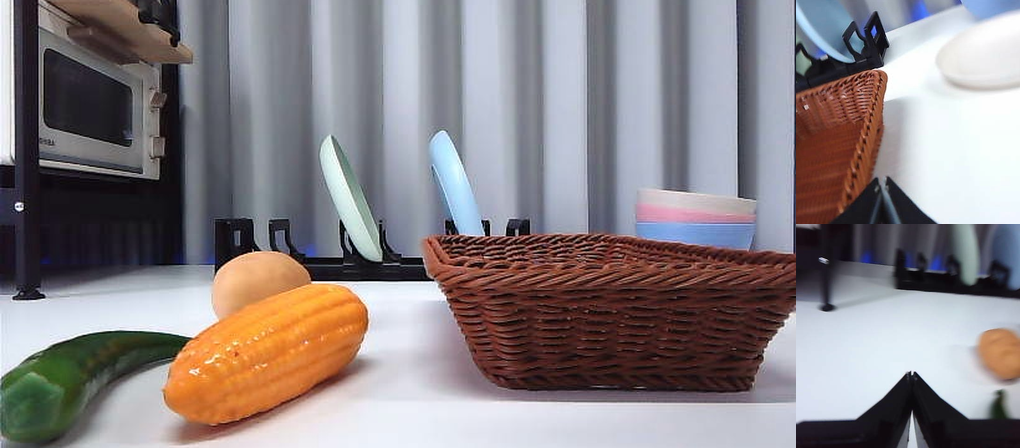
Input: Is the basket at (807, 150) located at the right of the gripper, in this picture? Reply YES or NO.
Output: NO
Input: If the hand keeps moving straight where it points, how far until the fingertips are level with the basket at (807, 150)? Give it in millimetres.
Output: 265
